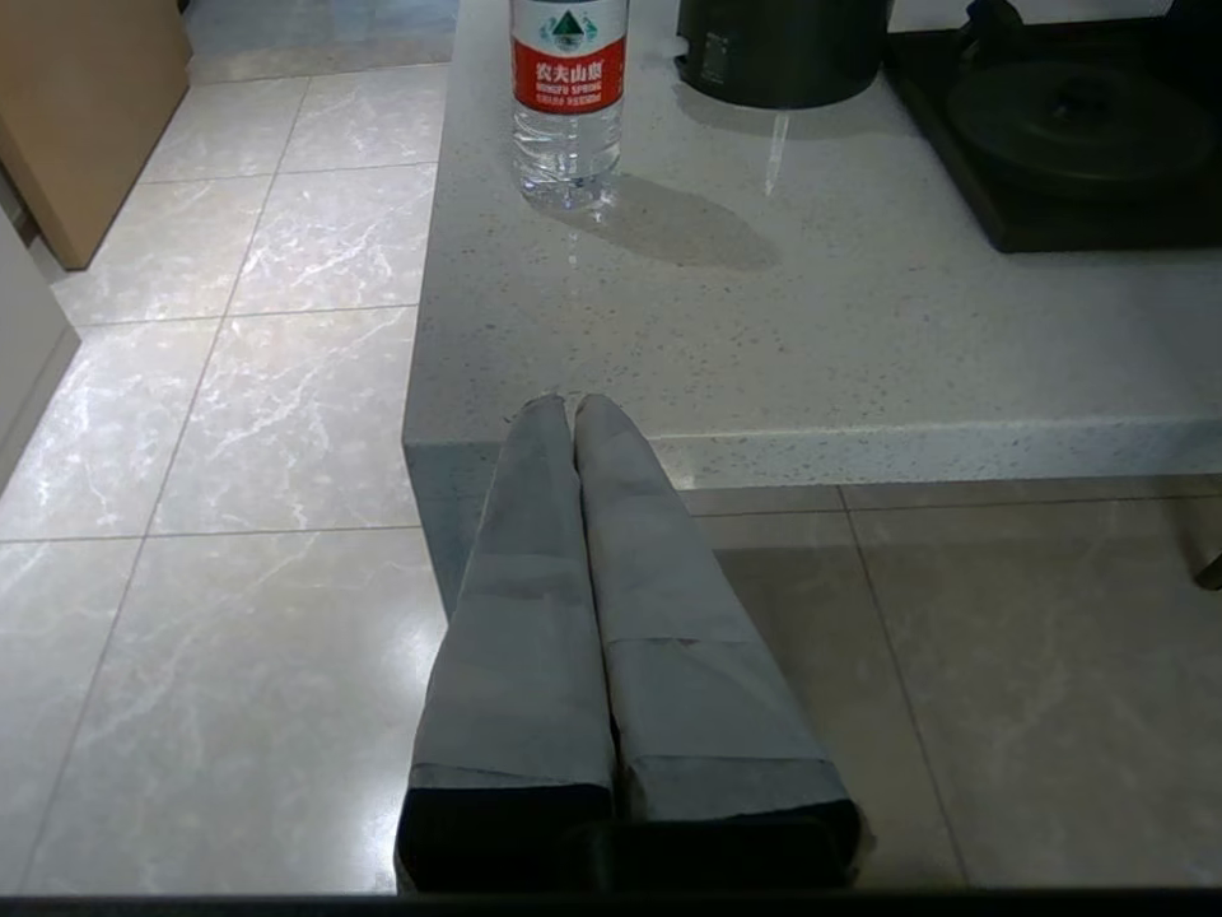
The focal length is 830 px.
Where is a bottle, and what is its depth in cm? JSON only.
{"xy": [563, 93], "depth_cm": 43.6}
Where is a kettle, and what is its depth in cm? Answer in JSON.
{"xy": [783, 52], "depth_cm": 53.0}
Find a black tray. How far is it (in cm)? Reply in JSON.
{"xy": [1207, 214], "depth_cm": 43.0}
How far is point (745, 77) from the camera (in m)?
0.548
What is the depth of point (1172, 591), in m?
1.207
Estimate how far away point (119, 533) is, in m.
1.461
